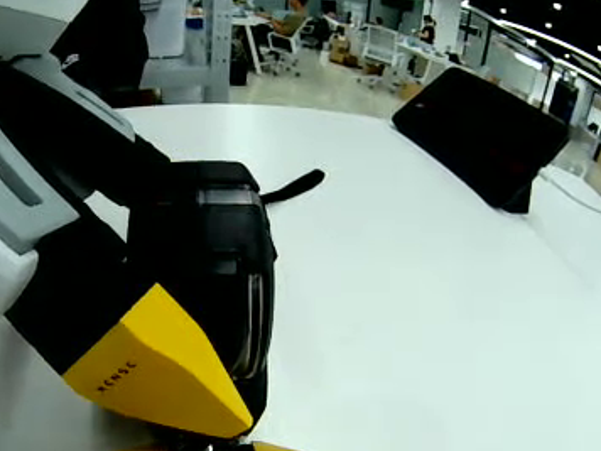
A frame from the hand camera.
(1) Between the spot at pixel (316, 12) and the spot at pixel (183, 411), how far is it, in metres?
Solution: about 5.948 m
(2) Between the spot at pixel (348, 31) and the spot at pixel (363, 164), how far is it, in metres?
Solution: about 5.212 m
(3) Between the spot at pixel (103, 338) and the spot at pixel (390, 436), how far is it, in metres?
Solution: about 0.133 m
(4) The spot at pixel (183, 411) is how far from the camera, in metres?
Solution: about 0.074 m
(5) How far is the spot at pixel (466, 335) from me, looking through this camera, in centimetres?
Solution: about 19.7 cm
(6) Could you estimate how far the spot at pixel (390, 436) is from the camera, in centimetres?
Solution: about 13.7 cm
